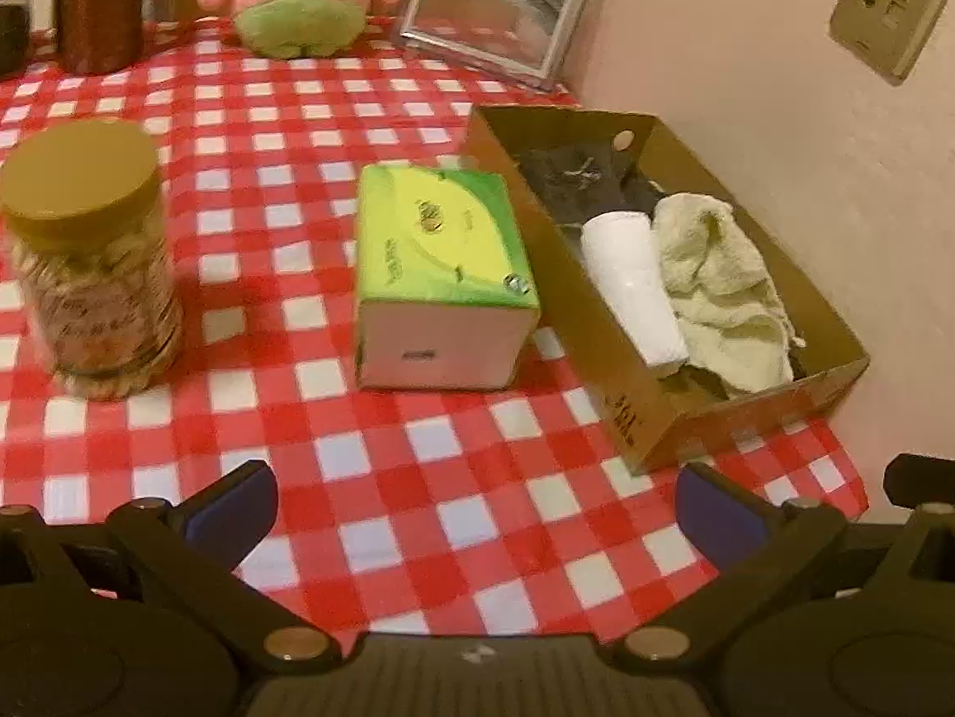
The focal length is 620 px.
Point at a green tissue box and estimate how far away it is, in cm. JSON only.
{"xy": [441, 270], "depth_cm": 33.4}
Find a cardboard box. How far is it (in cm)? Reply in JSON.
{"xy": [734, 419], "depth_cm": 36.1}
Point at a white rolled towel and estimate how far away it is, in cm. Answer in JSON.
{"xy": [632, 284], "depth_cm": 41.4}
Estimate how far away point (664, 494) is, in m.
0.365
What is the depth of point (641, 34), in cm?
62.2
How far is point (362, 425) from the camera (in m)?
0.355
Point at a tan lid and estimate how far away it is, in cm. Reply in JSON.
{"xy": [82, 180], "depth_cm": 25.3}
